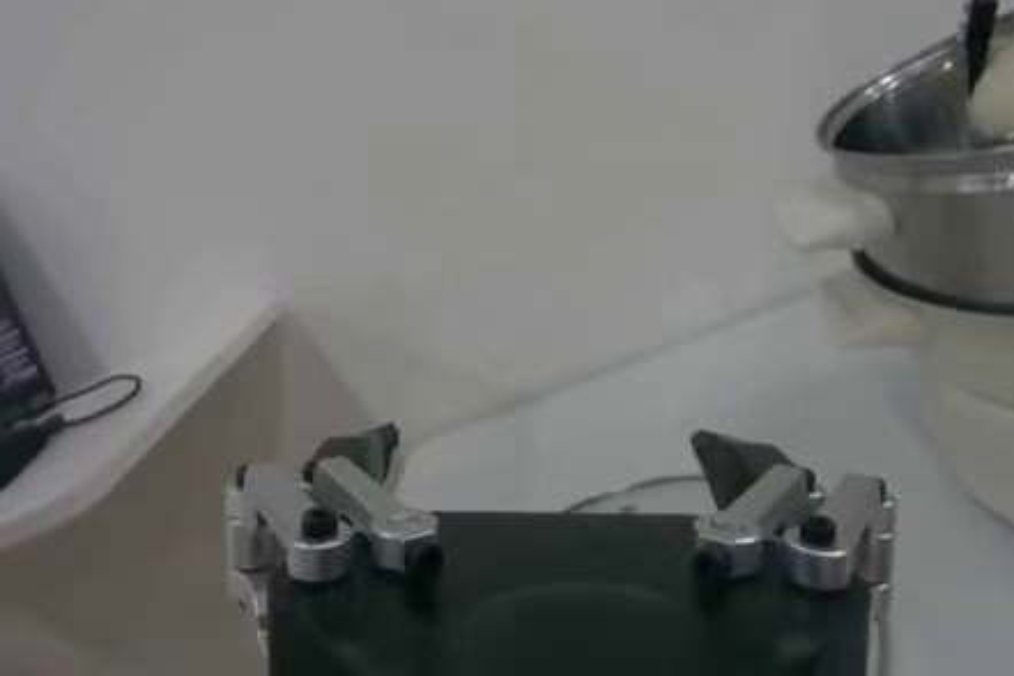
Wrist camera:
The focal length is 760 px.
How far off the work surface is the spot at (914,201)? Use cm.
19.6
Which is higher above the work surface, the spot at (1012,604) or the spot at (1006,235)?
spot at (1006,235)
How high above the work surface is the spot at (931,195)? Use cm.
19.9
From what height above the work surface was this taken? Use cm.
32.8
